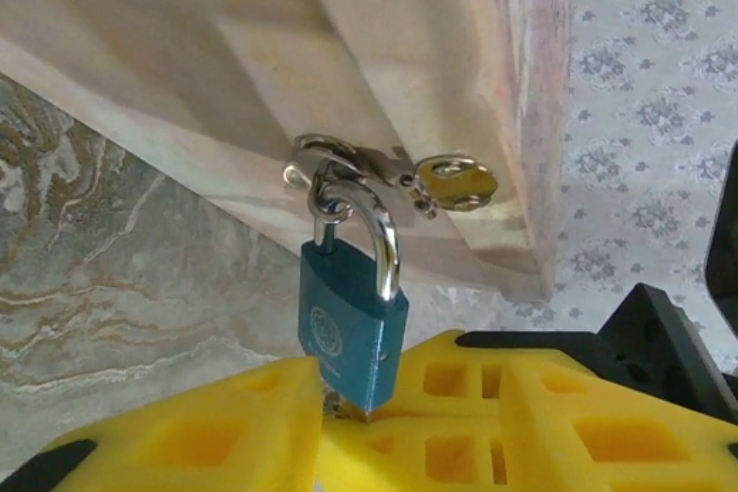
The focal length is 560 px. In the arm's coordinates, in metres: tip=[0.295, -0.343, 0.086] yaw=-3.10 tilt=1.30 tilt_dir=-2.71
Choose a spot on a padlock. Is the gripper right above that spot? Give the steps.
Padlock: pixel (353, 317)
Where the gripper would land: (83, 340)
Error right in the picture ≈ 0.006 m
Error up in the picture ≈ 0.009 m
Picture right, in the arm's axes = (cos(yaw), sin(yaw)) = (cos(-3.10), sin(-3.10)) = (-0.999, -0.042)
Picture up, in the arm's axes = (-sin(yaw), cos(yaw)) = (0.042, -0.999)
Move = error right × picture right + error up × picture up = 0.006 × (-0.999, -0.042) + 0.009 × (0.042, -0.999) = (-0.006, -0.009) m
Goal = tip + move = (0.295, -0.343) + (-0.006, -0.009) = (0.289, -0.352) m
Length of the move = √((-0.006)² + (-0.009)²) = 0.011 m
Lined up (within 0.02 m)? 0.011 < 0.02, so yes
